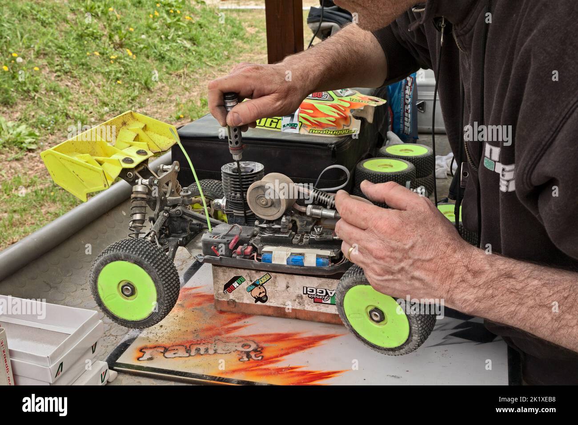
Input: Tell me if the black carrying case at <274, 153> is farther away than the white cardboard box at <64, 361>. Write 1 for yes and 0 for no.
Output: 1
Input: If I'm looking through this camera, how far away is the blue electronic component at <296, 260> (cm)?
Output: The camera is 111.9 cm from the blue electronic component at <296, 260>.
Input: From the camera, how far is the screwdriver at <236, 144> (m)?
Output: That's 1.141 m.
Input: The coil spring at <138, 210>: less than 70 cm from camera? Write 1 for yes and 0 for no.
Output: 0
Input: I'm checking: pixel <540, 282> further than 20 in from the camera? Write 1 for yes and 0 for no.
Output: 1
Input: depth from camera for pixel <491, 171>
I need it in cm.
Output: Pixel <491, 171> sits about 96.2 cm away.
